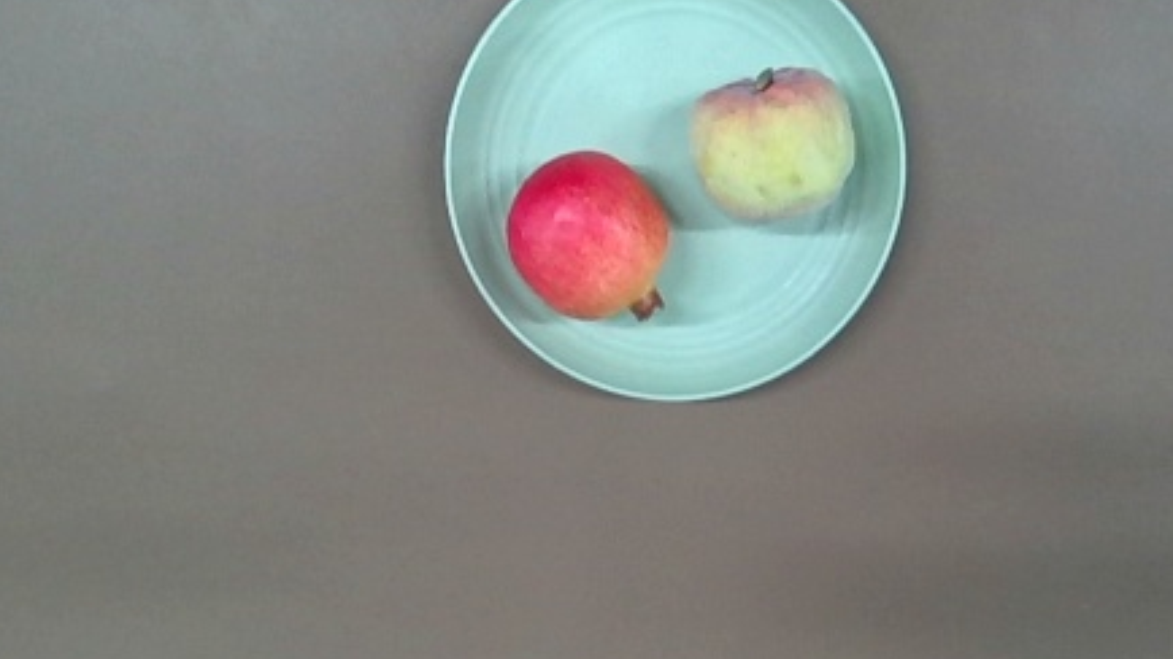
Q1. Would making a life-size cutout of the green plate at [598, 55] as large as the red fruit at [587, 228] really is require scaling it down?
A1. Yes.

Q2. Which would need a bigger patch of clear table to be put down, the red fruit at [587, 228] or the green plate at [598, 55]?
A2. The green plate.

